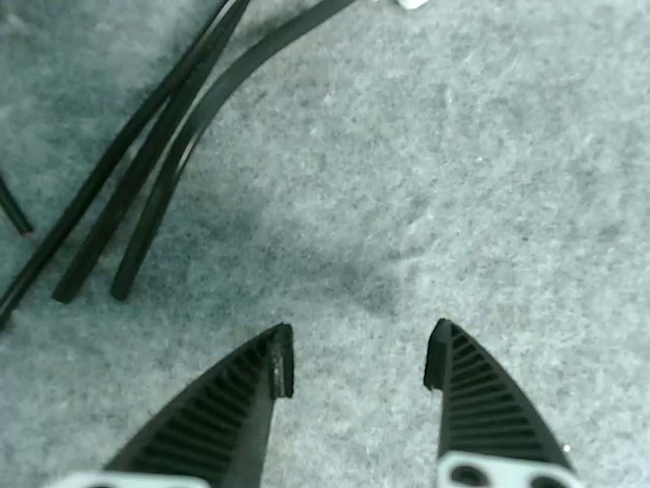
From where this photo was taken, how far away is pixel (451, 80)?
14.8 cm.
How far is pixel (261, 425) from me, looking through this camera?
10.3 cm.
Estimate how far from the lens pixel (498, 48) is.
14.8 cm.
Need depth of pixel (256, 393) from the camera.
10.0 cm.
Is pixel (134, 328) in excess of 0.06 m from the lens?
Yes.
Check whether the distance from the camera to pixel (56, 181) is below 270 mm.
Yes.
